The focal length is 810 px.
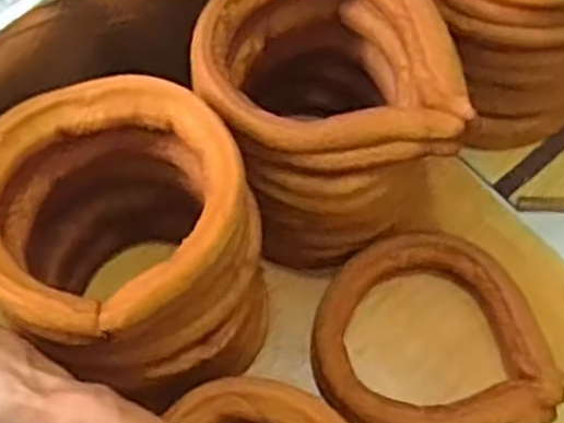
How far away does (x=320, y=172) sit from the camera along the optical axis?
61.5 cm

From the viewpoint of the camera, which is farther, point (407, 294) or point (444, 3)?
point (407, 294)

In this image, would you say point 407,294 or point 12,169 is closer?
point 12,169

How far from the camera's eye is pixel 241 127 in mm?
595

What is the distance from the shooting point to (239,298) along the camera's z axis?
1.998 ft

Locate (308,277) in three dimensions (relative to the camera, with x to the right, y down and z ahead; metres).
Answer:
(0.026, 0.063, 0.780)

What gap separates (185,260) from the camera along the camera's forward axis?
1.692 feet

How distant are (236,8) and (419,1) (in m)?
0.14

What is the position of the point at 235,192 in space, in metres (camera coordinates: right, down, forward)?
(-0.031, -0.012, 0.535)

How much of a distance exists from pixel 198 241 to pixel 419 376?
0.30 metres

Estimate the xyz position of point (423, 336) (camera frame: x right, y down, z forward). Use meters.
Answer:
(0.130, 0.115, 0.752)

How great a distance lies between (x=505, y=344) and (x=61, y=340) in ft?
1.30

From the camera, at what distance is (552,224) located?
82.6 cm

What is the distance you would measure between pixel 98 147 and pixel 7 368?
227 millimetres

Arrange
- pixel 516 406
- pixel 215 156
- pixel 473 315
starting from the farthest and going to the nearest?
pixel 473 315, pixel 516 406, pixel 215 156

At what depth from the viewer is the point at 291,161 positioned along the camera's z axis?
0.61 meters

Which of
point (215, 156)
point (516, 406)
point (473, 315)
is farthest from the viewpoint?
point (473, 315)

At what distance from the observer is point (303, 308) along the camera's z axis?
2.557 ft

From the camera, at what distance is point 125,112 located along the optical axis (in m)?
0.59

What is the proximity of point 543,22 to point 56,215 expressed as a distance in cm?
42.8

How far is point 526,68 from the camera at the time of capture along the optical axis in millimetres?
704

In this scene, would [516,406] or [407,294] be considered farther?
[407,294]

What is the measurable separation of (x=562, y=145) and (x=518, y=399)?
294 millimetres
